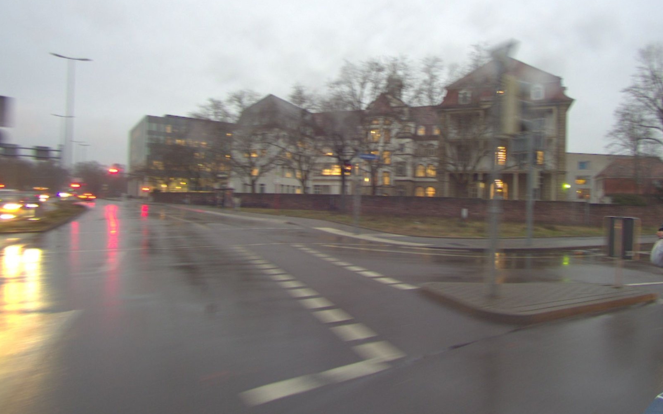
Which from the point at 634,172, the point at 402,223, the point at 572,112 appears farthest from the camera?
the point at 634,172

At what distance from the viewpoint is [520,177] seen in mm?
55058

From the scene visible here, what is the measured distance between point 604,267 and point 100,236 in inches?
624

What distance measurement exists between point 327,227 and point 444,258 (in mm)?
9290

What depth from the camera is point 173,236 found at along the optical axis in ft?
49.4

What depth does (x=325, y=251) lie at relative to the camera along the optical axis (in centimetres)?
1174

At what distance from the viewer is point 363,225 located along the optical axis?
2145 centimetres

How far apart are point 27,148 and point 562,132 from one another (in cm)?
6946

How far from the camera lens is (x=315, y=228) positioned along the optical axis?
64.1 ft

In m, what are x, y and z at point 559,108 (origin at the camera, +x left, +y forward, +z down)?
(-30.09, 52.94, -12.58)

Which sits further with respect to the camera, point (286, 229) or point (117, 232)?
point (286, 229)

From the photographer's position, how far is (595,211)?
41125 millimetres

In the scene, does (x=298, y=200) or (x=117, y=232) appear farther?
(x=298, y=200)

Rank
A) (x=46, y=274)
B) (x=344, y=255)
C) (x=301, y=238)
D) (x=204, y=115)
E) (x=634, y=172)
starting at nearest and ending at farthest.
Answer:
(x=46, y=274) < (x=344, y=255) < (x=301, y=238) < (x=204, y=115) < (x=634, y=172)

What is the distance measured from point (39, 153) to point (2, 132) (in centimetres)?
4975

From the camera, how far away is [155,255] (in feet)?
34.4

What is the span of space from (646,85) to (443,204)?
29744mm

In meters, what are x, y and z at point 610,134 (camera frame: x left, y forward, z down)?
(-49.32, 70.83, -12.35)

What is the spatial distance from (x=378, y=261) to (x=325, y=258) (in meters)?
1.31

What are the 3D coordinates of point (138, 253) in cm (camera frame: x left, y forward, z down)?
(497, 1075, 116)

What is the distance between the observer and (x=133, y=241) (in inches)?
531

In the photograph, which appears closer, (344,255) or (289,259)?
(289,259)

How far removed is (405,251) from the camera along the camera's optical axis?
12.6m
